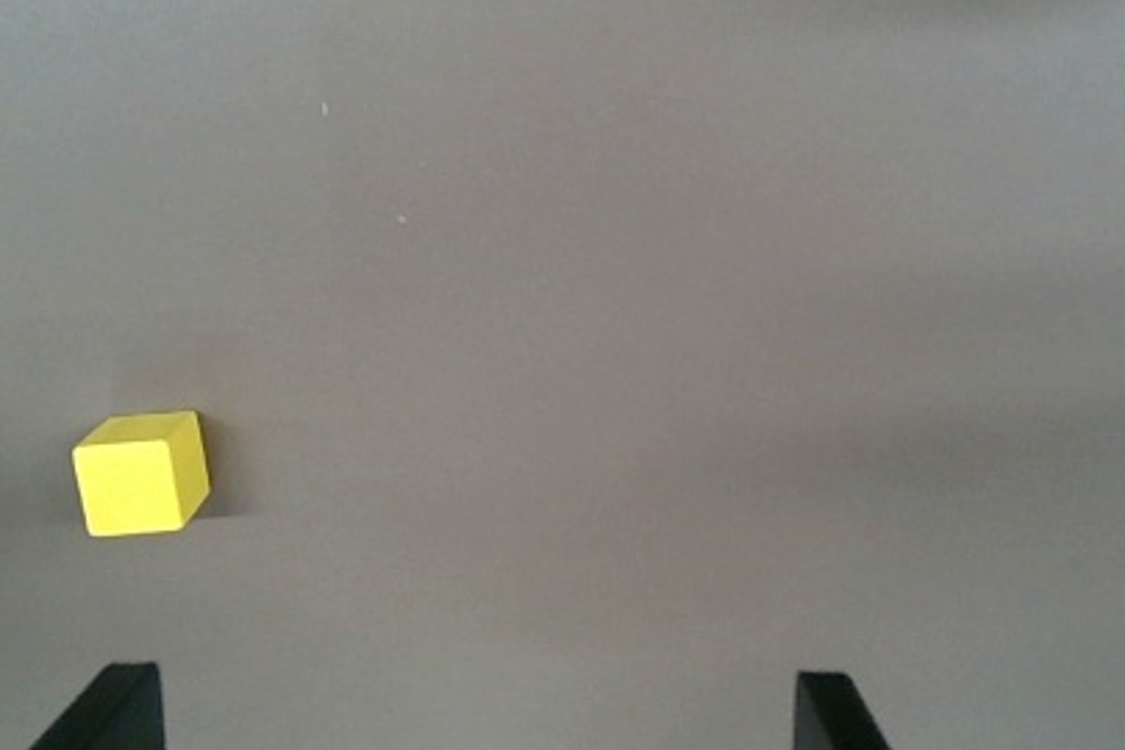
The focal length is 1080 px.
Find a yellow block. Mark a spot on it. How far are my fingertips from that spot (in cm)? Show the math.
Where the fingertips would meet: pixel (488, 698), depth: about 16.4 cm
Yellow block: pixel (143, 462), depth: about 53.7 cm
Ahead = object depth - fingertip depth = 53.7 - 16.4 = 37.3 cm
Right of the fingertips: about -19.8 cm
Down from the fingertips: about 1.8 cm
Distance = sqrt(ahead^2 + right^2 + down^2) = sqrt(37.3^2 + (-19.8)^2 + 1.8^2) = 42.3 cm
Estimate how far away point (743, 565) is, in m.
0.608
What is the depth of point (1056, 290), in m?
0.575
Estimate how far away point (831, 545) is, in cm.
60.6
